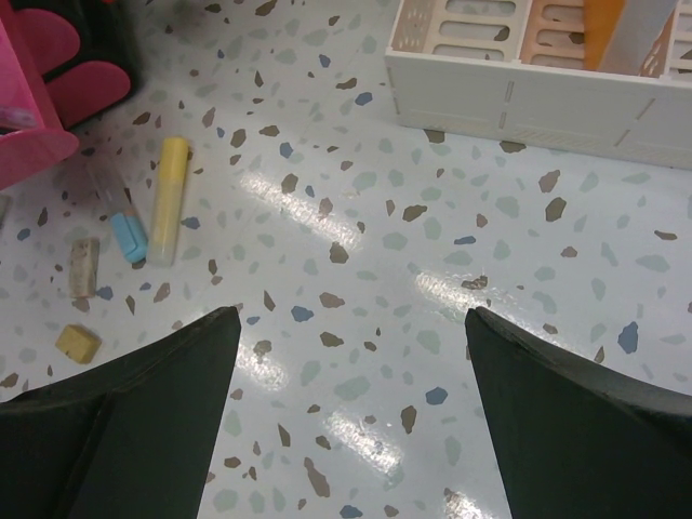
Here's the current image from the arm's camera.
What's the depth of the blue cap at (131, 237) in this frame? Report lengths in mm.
373 mm
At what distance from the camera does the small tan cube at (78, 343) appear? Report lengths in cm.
36.7 cm
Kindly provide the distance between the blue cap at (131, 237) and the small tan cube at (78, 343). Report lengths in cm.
10.3 cm
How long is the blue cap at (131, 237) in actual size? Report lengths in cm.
4.7 cm
